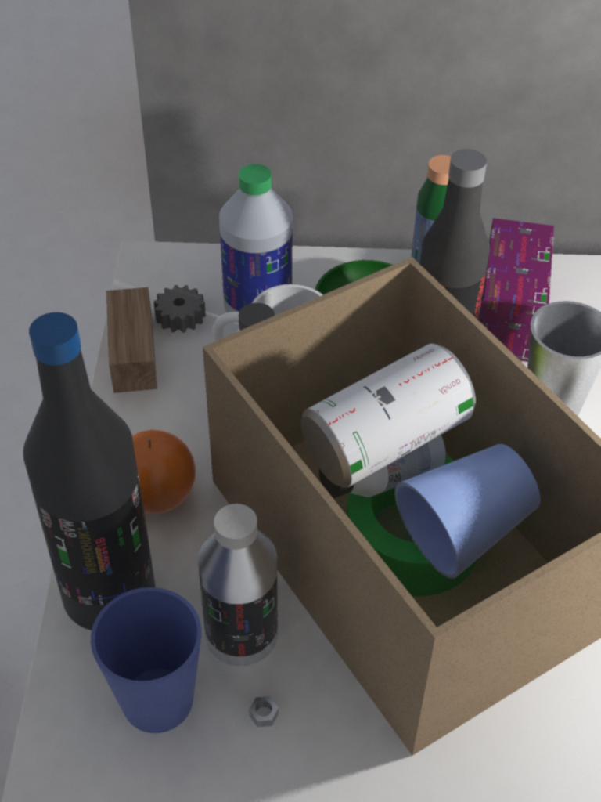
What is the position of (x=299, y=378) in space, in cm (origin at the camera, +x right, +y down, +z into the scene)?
(-0.1, -1.9, 97.1)

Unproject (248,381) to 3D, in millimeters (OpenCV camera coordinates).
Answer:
(-43, -16, 934)

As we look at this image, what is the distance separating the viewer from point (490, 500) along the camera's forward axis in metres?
0.843

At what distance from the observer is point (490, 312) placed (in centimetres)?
107.2

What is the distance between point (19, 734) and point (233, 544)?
0.229m

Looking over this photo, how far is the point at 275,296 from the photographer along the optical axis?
1067mm

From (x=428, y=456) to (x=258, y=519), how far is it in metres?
0.149

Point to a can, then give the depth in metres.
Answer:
(388, 414), 0.838 metres

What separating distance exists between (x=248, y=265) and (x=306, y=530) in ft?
1.082

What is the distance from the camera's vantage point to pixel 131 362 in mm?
1052

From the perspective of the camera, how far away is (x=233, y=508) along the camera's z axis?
0.802 metres

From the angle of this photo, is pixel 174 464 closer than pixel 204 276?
Yes

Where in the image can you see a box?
(516,281)

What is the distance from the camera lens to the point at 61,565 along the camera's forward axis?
85.1 cm

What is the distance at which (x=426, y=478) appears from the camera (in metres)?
0.854

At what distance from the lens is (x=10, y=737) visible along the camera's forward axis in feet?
6.049

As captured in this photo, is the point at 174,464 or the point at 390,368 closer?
the point at 390,368

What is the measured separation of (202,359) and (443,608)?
1.145ft

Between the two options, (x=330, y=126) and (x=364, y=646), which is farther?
(x=330, y=126)
